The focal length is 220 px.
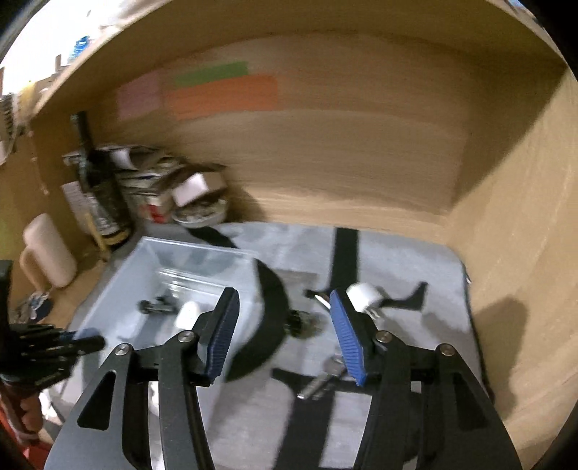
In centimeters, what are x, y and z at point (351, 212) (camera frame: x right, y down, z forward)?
(12.5, -5.1, 39.6)

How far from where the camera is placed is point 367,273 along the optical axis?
0.995ft

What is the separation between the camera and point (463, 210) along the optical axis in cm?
27.4

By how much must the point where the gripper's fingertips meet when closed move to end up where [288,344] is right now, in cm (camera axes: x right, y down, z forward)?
(0.4, 8.1, 10.2)

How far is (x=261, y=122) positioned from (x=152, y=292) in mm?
319

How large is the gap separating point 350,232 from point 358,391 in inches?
9.88

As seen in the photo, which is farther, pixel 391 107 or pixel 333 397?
pixel 391 107

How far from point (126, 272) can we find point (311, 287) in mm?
247

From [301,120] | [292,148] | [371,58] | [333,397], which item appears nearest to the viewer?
[333,397]

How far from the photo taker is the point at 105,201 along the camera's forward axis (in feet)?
0.910

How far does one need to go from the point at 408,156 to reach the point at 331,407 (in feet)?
1.196

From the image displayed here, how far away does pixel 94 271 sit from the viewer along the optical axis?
33.4 centimetres

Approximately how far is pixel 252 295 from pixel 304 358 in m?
0.102

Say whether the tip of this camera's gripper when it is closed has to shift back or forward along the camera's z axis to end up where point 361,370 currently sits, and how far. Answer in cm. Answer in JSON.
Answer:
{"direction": "back", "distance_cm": 6.8}

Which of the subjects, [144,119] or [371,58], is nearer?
[371,58]

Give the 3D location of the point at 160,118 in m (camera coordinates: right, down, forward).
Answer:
(-0.253, -0.249, 0.357)

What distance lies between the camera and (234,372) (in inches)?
8.08

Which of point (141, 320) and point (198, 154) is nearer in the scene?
point (141, 320)

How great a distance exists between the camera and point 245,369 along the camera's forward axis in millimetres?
208

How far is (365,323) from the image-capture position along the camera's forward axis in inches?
3.27

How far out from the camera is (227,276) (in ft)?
0.886

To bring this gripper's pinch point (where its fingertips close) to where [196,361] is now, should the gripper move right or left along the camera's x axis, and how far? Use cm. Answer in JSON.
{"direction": "left", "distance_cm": 3.1}

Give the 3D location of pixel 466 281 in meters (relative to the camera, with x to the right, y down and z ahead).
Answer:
(0.267, 0.061, 0.240)

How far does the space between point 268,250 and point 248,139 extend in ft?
0.640

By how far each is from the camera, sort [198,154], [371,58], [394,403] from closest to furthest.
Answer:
[394,403]
[371,58]
[198,154]

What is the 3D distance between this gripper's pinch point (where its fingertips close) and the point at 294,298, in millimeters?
157

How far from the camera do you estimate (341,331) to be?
9.2cm
